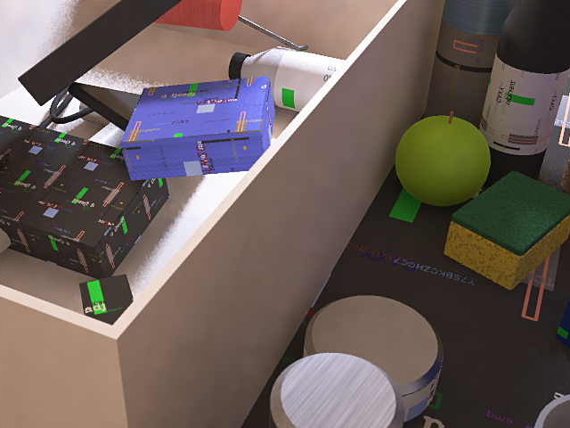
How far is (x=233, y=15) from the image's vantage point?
72.3 cm

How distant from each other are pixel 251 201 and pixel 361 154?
0.682 ft

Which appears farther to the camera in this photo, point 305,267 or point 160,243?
point 160,243

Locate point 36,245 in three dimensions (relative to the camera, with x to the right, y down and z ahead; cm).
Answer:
(-18.1, 2.3, 53.1)

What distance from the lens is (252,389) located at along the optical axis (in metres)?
0.436

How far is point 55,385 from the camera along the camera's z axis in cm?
29.1

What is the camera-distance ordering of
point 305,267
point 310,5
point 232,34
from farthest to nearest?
point 232,34
point 310,5
point 305,267

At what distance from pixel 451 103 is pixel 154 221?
292 mm

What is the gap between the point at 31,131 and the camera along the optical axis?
1.919 feet

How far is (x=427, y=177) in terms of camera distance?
0.587 m

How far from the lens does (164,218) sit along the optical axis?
591mm

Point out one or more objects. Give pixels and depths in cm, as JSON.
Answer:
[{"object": "sponge", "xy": [510, 228], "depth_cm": 53.9}, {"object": "box", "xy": [55, 194], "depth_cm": 53.5}]

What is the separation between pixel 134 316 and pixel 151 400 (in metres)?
0.052

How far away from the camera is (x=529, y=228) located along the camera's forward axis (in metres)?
0.540

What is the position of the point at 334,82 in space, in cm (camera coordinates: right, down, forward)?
(2.9, -7.7, 42.7)

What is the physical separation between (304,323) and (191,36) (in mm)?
496

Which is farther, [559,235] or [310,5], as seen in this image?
[310,5]

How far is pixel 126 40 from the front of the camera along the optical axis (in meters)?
0.506
